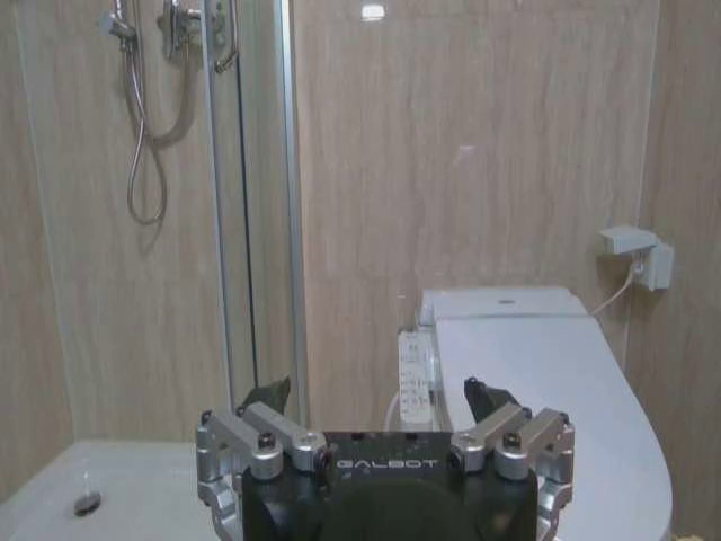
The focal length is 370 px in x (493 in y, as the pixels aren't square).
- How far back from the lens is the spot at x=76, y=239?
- The camera is 123.0 cm from the spot at x=76, y=239.
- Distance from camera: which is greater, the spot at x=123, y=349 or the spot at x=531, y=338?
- The spot at x=123, y=349 sits farther back.
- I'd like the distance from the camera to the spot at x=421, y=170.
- About 114.2 cm from the camera.
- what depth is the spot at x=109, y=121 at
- The camera is 117.2 cm from the spot at x=109, y=121.
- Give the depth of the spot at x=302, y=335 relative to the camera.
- The camera is 122.6 cm from the spot at x=302, y=335.
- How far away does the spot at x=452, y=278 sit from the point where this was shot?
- It's 118.9 cm away.
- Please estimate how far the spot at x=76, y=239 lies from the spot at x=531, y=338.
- It's about 142.7 cm.
